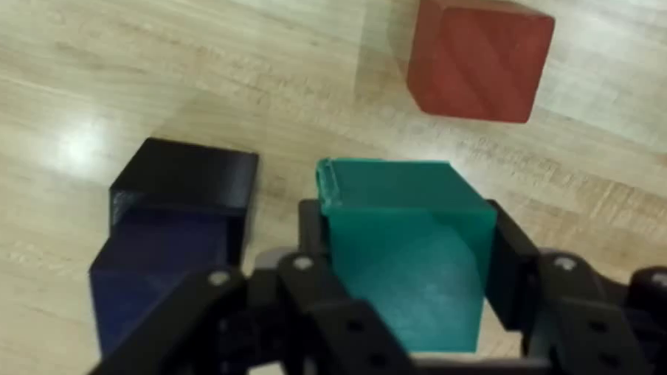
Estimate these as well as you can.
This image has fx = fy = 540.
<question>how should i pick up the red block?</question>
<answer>grip it by two opposite sides</answer>
<question>Guess how far the smaller black cube at (156, 256) is from the lens.</question>
<answer>8.8 inches</answer>
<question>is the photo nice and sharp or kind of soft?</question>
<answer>it's kind of soft, with fine details a bit blurry.</answer>
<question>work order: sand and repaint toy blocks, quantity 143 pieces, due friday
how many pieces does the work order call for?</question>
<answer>the work order calls for 143 pieces.</answer>
<question>what is distance between the spot at pixel (315, 250) and the smaller black cube at (156, 256)</question>
<answer>4.6 inches</answer>
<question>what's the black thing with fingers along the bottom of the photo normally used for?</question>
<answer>it's a gripper, used for grabbing and holding things.</answer>
